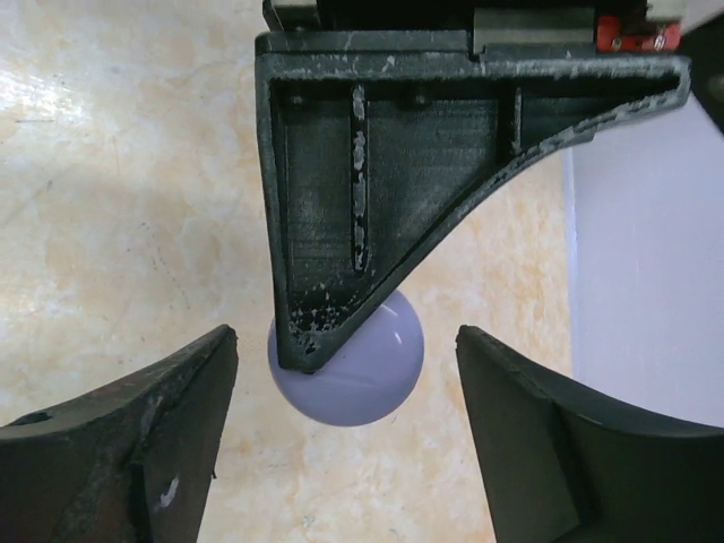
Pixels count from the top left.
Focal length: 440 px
Operator: Next: depth of pixel (13, 251) minus depth of pixel (652, 105).
A: 0.016 meters
B: 0.035 meters
C: 0.076 meters
D: 0.168 meters
Robot: D
Operator: Is the camera more than 0.06 meters away from pixel (420, 251)?
A: No
B: Yes
Robot: B
Operator: In terms of distance to the camera, which is greater: pixel (498, 290) or pixel (199, 236)?
A: pixel (498, 290)
B: pixel (199, 236)
Robot: A
Operator: what depth is pixel (692, 147) at
A: 1.108 meters
B: 0.559 meters
Robot: B
Operator: Where along the depth axis is pixel (485, 264), counting from the camera?
A: 0.096 meters
B: 0.537 meters
C: 0.170 meters
D: 0.302 meters
Robot: B
Operator: How far from pixel (692, 147) is pixel (485, 264)?
A: 0.634 meters
B: 0.075 meters
C: 0.311 meters
D: 0.153 meters
Robot: C
